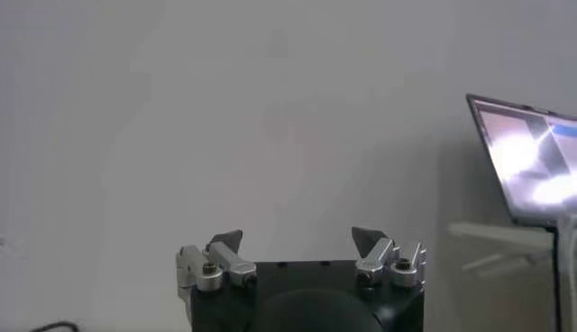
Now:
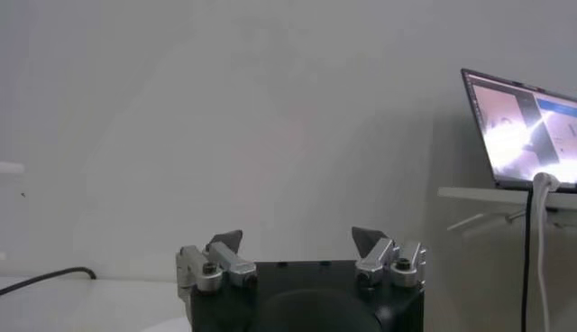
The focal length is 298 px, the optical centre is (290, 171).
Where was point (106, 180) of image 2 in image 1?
[93, 224]
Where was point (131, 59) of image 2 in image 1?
[120, 96]
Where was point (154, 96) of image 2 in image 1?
[145, 133]
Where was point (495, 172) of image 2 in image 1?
[511, 207]
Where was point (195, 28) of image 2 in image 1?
[187, 63]
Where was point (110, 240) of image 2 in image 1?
[96, 288]
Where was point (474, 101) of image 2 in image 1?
[482, 128]
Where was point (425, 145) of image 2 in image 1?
[432, 175]
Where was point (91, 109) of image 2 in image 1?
[79, 149]
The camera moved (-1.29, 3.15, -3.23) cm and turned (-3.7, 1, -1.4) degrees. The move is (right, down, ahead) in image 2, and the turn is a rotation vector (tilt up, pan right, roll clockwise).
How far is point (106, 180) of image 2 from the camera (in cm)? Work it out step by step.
In image 1: (93, 224)
Lens distortion: small
With the camera's turn undone = (93, 224) rotated by (3.7, -1, 1.4) degrees = (86, 200)
Parallax in x = 86 − 106 = -20 px
Pixels from centre = 86 − 290 = -204 px
Depth = (focal length × move right − pixels from centre × move ahead) ÷ parallax = (298 × (-1.29) − (-204) × (-3.23)) ÷ (-20) = (-384.42 − 658.92) ÷ (-20) = -1043.34 ÷ (-20) = 52.2 cm
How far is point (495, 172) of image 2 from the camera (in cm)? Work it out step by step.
In image 1: (511, 207)
Lens distortion: small
With the camera's turn undone = (511, 207) rotated by (3.7, -1, 1.4) degrees = (501, 192)
Parallax in y = 192 − 172 = 20 px
Pixels from centre = 192 − 171 = 21 px
Depth = (focal length × move down − pixels from centre × move ahead) ÷ parallax = (298 × 3.15 − 21 × (-3.23)) ÷ 20 = (938.7 − (-67.83)) ÷ 20 = 1006.53 ÷ 20 = 50.3 cm
